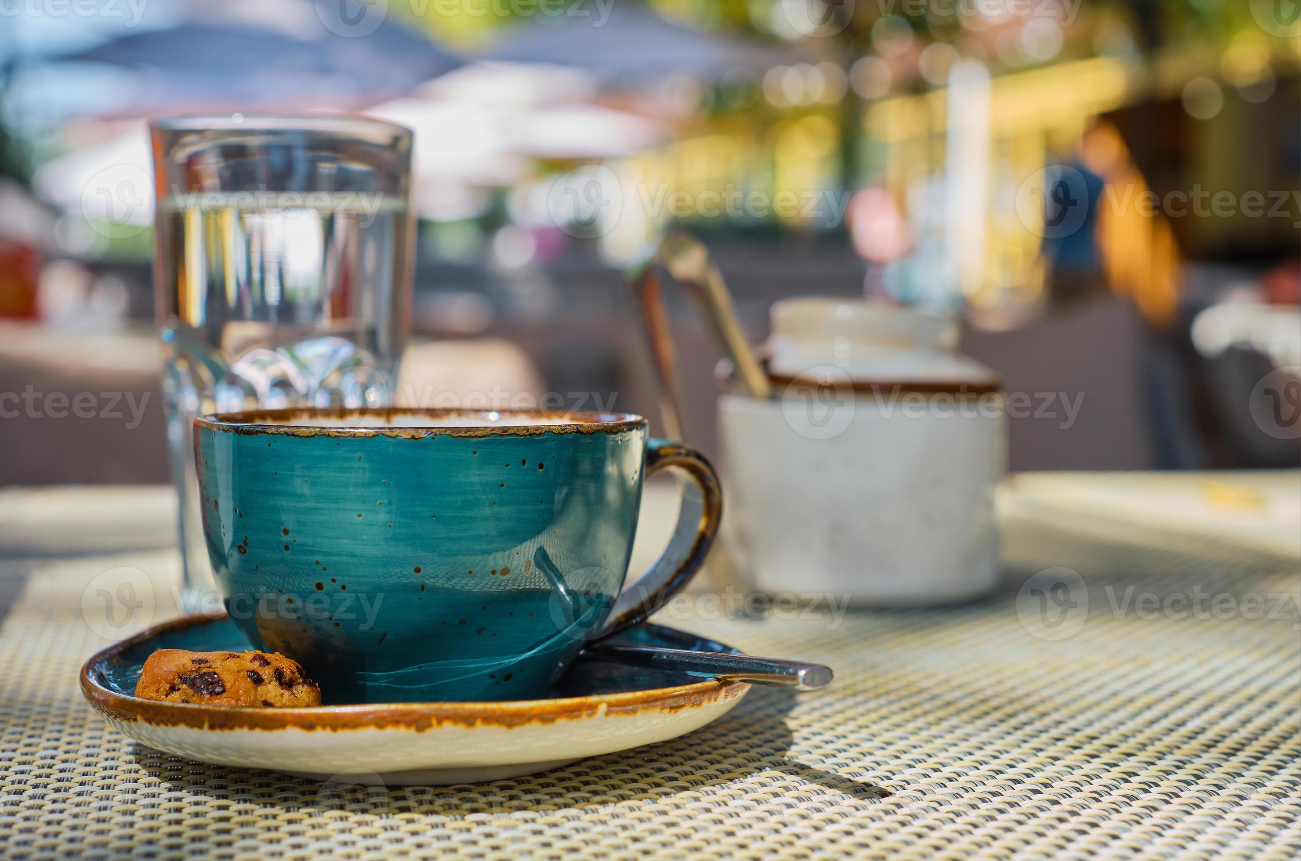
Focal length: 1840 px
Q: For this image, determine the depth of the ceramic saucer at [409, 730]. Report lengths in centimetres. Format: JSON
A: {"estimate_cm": 38.5}
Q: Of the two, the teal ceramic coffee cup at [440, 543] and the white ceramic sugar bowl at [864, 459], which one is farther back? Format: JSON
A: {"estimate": "white ceramic sugar bowl"}
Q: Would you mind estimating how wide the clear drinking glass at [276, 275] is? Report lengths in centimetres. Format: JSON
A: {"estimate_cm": 8.2}
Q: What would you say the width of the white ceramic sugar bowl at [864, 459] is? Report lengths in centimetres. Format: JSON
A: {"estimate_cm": 9.4}
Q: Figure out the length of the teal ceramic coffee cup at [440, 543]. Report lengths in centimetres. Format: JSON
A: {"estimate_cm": 11.7}
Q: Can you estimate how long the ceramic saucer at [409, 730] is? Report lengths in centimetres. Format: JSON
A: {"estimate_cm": 13.6}
